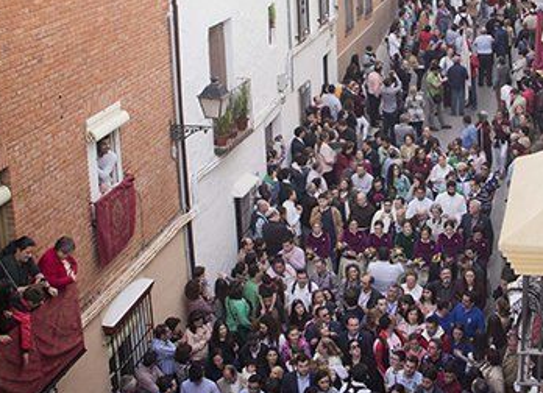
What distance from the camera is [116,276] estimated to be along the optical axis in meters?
10.9

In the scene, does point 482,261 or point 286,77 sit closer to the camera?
point 482,261

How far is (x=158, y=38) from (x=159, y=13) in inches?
11.5

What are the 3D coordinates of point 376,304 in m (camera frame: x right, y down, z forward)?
(1.00, 1.03, 10.03)

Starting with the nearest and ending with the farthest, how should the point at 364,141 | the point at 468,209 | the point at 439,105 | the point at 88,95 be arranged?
the point at 88,95 → the point at 468,209 → the point at 364,141 → the point at 439,105

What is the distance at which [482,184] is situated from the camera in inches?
536

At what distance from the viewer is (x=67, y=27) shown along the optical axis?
9.70 meters

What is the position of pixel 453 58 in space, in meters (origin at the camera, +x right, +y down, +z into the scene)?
(3.43, -2.61, 19.57)

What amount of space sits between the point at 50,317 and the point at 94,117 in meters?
2.37

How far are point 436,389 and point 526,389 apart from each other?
1.09 metres

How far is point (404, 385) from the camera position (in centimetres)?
873

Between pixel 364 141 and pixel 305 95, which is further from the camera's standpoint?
pixel 305 95

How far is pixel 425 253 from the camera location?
11.7 metres

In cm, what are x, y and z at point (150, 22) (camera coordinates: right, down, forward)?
(-133, -193, 1173)

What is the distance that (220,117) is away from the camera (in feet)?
45.1

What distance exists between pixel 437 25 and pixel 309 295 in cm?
1481

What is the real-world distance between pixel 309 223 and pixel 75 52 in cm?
438

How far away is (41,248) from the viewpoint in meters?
9.48

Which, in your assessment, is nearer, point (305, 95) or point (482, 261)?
point (482, 261)

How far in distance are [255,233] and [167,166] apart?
56.0 inches

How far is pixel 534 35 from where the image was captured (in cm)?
2196

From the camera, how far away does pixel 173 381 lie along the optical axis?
9.61 metres

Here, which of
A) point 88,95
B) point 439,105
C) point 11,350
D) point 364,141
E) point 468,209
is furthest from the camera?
point 439,105
